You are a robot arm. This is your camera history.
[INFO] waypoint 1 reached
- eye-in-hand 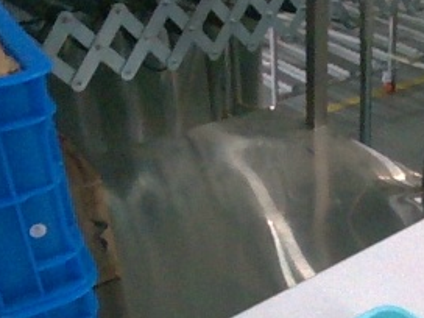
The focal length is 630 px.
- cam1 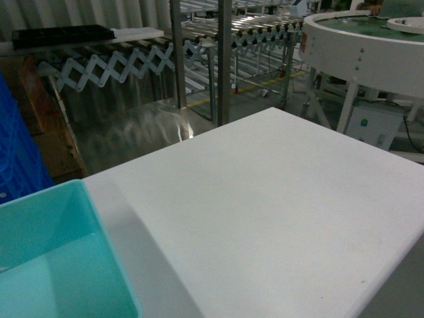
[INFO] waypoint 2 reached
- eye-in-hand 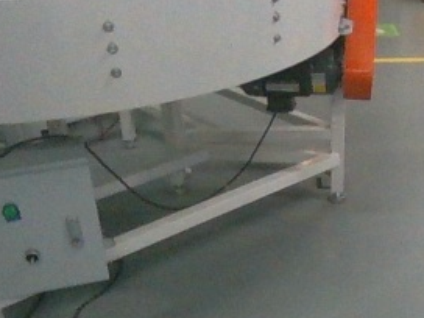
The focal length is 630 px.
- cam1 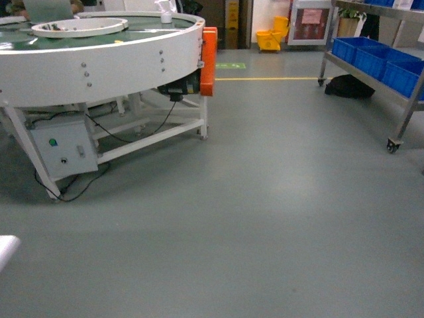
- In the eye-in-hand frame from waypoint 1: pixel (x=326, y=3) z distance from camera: 137cm
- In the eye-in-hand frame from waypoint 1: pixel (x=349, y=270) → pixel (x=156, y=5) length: 106cm
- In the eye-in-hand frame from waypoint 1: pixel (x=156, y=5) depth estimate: 148cm
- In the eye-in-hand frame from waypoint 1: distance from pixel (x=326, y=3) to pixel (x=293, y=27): 27cm
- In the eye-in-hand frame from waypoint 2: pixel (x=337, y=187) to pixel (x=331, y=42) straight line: 61cm
